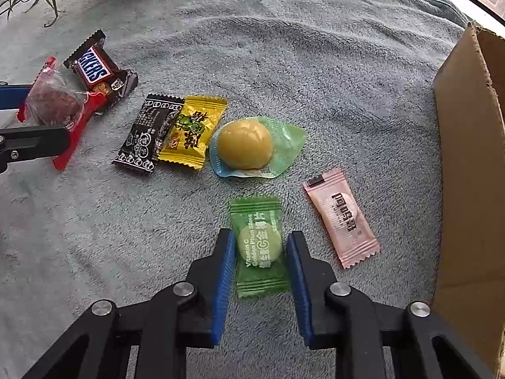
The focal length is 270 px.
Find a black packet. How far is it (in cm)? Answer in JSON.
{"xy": [147, 135], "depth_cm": 13.7}
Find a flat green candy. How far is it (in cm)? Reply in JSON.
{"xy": [258, 244], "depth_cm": 11.2}
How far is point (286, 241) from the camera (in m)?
0.118
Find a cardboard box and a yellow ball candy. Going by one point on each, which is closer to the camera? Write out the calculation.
Cardboard box: pixel (469, 157), depth ~ 10.1 cm
Yellow ball candy: pixel (245, 143), depth ~ 12.7 cm
Comparison: 10.1 < 12.7
Answer: cardboard box
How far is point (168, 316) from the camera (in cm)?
6.2
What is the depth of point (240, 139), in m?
0.127
